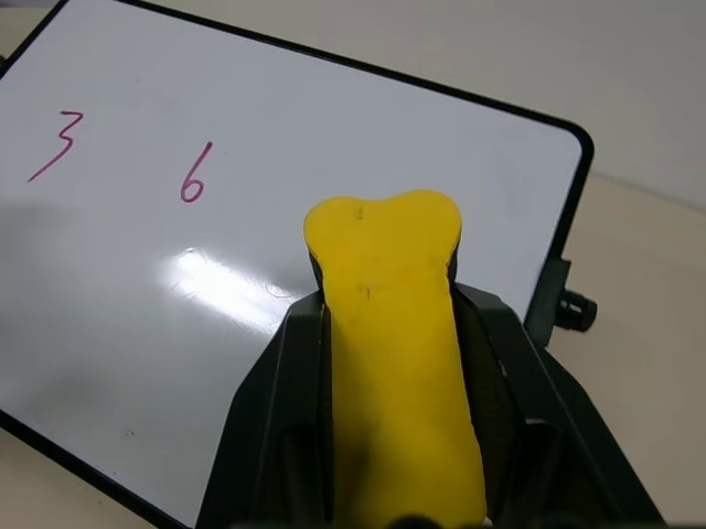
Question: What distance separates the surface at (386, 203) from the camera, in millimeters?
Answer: 108

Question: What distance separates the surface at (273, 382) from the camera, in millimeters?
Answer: 69

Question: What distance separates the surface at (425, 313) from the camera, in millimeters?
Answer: 90

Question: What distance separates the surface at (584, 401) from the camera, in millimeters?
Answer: 67

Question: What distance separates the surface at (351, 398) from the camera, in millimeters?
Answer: 81

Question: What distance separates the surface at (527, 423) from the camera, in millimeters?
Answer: 61

